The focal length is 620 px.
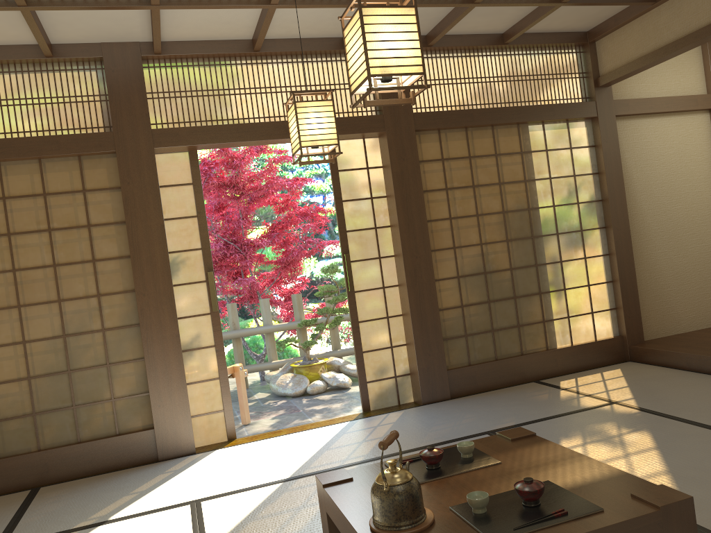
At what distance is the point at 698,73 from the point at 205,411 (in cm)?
553

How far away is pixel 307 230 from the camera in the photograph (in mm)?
7880

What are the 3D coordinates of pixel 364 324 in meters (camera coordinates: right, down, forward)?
(0.07, 0.48, 5.06)

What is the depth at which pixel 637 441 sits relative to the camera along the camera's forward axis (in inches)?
137

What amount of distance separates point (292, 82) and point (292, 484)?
9.81 ft

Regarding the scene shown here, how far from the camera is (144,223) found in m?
4.39

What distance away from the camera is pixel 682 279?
19.2 feet

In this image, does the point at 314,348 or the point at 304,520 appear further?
the point at 314,348

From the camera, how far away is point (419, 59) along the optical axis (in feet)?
7.23

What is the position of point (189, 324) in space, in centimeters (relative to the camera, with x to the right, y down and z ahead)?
(-126, 44, 466)

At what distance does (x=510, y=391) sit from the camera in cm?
502

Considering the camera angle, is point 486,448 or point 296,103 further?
point 296,103

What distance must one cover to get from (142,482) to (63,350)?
3.64ft

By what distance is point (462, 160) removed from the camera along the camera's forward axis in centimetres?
524

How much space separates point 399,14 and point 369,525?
1.77 meters

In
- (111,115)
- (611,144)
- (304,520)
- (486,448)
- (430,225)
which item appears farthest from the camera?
(611,144)

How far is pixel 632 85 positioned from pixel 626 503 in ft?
15.8

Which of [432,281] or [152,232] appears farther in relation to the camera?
[432,281]

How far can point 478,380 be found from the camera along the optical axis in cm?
517

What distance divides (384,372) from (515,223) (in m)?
1.73

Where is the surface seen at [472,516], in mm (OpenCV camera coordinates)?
(383, 820, 2017)

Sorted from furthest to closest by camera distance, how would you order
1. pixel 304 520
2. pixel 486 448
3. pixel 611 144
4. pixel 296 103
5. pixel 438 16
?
pixel 611 144
pixel 438 16
pixel 296 103
pixel 304 520
pixel 486 448

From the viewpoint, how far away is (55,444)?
4.27 m
